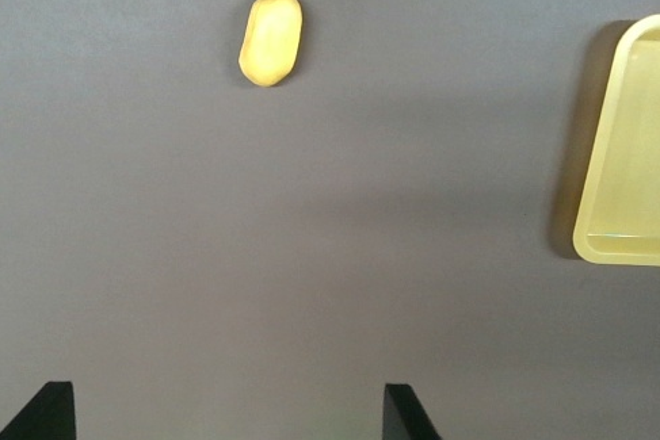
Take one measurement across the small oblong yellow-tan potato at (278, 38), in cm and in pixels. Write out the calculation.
Real size ≈ 5.4 cm
Endpoints: (245, 31), (298, 43)
Size in the image = √((298 - 245)² + (43 - 31)²) = 54 px
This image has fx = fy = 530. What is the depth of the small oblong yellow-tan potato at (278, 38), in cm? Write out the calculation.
Distance = focal length · real size / size in the image = 530 · 5.4 / 54 = 53.0 cm
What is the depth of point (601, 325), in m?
0.635
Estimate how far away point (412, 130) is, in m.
0.572
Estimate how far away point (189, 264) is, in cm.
62.9
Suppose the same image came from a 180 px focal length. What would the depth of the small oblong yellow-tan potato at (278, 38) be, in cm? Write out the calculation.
Distance = focal length · real size / size in the image = 180 · 5.4 / 54 = 18.0 cm
